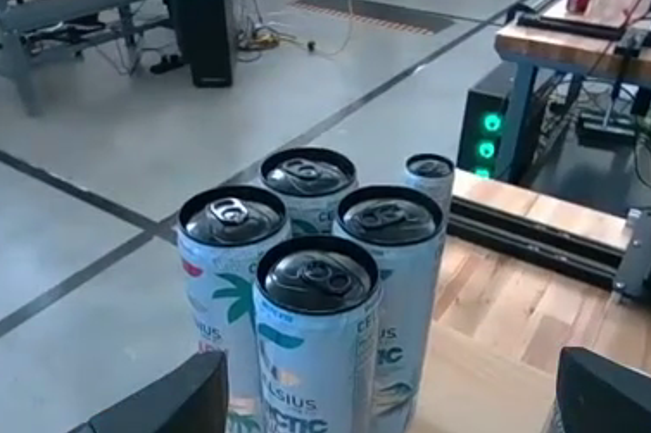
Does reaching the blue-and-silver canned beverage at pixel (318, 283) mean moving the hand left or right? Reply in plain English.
The side of the gripper that the blue-and-silver canned beverage at pixel (318, 283) is on is the left.

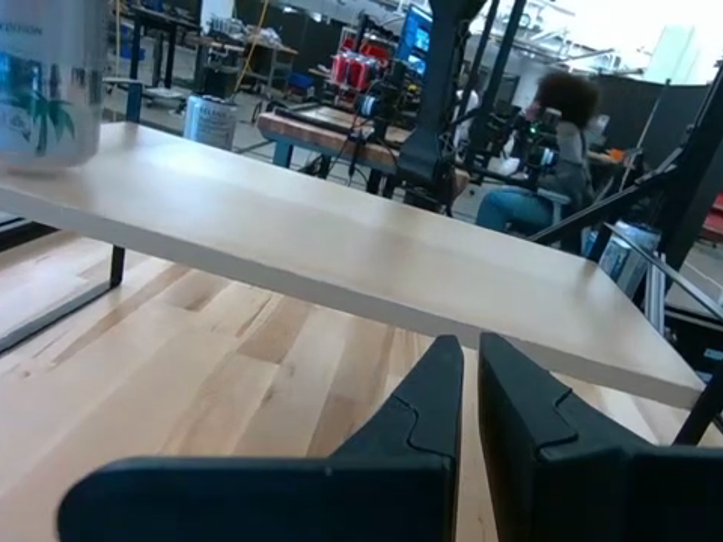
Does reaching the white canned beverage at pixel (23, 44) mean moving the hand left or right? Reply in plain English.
The side of the gripper that the white canned beverage at pixel (23, 44) is on is the left.

